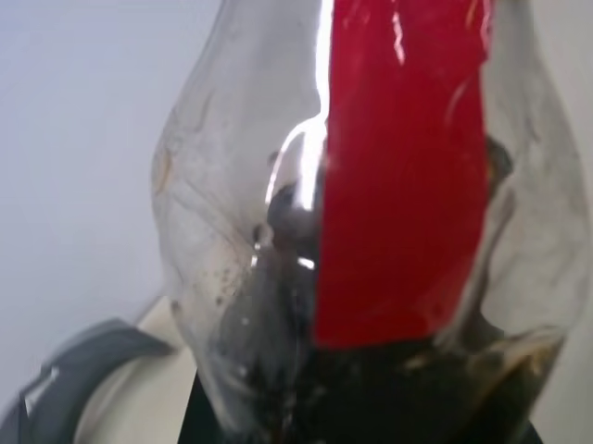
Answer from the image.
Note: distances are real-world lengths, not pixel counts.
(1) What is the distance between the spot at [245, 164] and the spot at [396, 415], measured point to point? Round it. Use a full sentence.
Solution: The 3D distance between the spot at [245, 164] and the spot at [396, 415] comes to 18cm.
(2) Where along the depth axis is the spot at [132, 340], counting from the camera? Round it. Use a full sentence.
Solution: The estimated depth of the spot at [132, 340] from the camera is 36cm.
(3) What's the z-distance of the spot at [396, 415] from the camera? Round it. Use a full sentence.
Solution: In camera coordinates, the spot at [396, 415] has a depth of 6cm.
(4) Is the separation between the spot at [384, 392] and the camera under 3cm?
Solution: no
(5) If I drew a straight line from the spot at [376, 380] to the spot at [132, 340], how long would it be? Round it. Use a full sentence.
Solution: The spot at [132, 340] lies at a distance from the spot at [376, 380] of about 36cm.
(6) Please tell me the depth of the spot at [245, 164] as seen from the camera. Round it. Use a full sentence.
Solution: In this image, the depth of the spot at [245, 164] is roughly 22cm.
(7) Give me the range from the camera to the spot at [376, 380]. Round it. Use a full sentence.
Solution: The distance between the lens and the spot at [376, 380] is 7cm.
